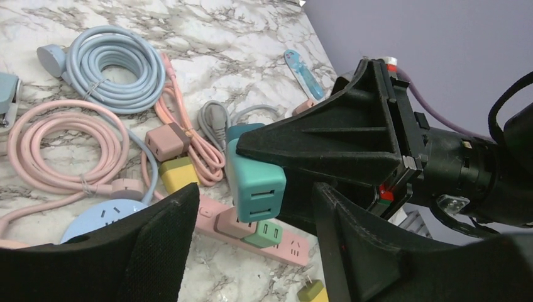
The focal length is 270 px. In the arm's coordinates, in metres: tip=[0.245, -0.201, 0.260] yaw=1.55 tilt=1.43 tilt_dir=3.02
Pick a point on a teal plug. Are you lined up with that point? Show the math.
Teal plug: at (256, 177)
Spot straight below the gripper: (255, 188)
Gap right in the image ≈ -0.008 m
Gap up in the image ≈ 0.000 m
Image right, in the arm's axes = (cos(yaw), sin(yaw)) = (cos(1.55), sin(1.55)) = (0.021, 1.000)
Image up, in the arm's axes = (-sin(yaw), cos(yaw)) = (-1.000, 0.021)
Move = gap right × image right + gap up × image up = -0.008 × (0.021, 1.000) + 0.000 × (-1.000, 0.021) = (0.000, -0.008) m
Target = tip + move = (0.245, -0.201) + (0.000, -0.008) = (0.245, -0.209) m
Distance to move = √(0.000² + (-0.008)²) = 0.008 m
Lined up (within 0.02 m)? 0.008 < 0.02, so yes
